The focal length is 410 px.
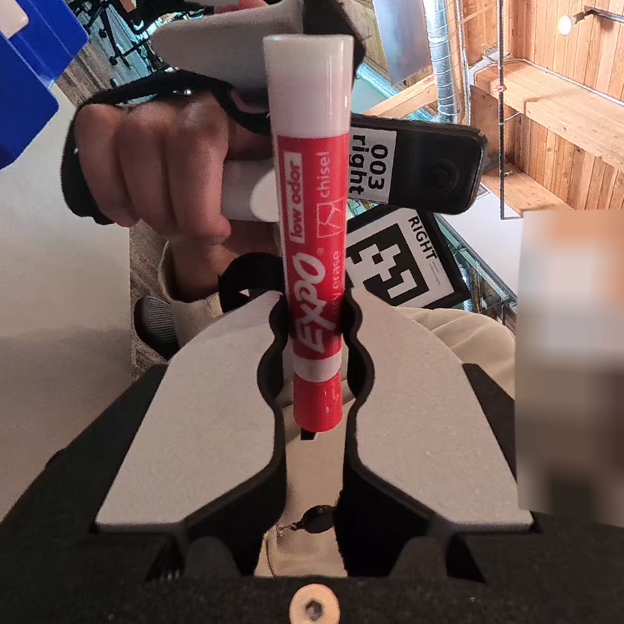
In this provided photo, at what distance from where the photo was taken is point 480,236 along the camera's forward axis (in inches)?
176.77

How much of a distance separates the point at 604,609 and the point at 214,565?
0.051 meters

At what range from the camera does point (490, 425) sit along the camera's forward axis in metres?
0.077

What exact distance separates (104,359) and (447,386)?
34.0 cm

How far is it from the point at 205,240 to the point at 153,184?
0.031 metres

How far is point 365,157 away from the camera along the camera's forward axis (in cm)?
22.7

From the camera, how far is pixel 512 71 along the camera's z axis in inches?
152.40

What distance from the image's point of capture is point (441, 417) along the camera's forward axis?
0.261ft

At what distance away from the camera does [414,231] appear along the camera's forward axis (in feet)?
2.691

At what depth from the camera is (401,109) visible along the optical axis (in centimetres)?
426.3

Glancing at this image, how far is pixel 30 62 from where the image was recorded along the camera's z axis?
40.8 centimetres

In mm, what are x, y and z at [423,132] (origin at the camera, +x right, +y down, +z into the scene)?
(58, -91, 213)

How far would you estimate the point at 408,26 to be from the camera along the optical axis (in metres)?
4.057

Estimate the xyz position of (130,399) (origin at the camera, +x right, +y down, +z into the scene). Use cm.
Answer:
(-3.7, 1.8, 8.6)

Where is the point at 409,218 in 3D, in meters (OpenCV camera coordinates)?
(0.199, -0.185, 0.823)
